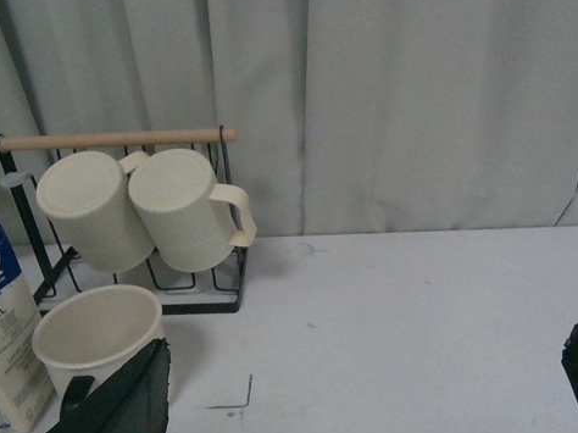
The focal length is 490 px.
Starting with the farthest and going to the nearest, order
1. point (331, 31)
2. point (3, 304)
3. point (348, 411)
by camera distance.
point (331, 31), point (348, 411), point (3, 304)

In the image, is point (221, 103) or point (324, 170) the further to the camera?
point (324, 170)

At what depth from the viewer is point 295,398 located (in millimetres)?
407

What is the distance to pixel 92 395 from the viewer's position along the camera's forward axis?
8.4cm

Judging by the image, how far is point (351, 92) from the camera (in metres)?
0.51

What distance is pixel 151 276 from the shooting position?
1.722 ft

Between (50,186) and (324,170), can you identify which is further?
(324,170)

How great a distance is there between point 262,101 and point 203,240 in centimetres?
16.9

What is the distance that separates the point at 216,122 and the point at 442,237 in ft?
1.04

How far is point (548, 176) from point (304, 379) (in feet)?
1.25

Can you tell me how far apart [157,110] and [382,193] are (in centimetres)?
27.6

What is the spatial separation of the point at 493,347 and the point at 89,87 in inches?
18.74

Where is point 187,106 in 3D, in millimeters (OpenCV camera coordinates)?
(-107, -115, 520)

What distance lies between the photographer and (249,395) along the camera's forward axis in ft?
1.35

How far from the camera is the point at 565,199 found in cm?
58.9

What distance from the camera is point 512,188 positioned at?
583 mm

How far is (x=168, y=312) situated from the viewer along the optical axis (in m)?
0.51

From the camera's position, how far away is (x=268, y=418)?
39.0 centimetres

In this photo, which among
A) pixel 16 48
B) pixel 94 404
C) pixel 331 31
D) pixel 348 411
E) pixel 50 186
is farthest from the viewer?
pixel 16 48

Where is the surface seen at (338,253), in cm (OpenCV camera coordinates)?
(6.2, 4.6, 60.1)

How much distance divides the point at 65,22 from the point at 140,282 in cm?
27.5

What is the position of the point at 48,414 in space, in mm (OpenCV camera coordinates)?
(-202, 166, 406)
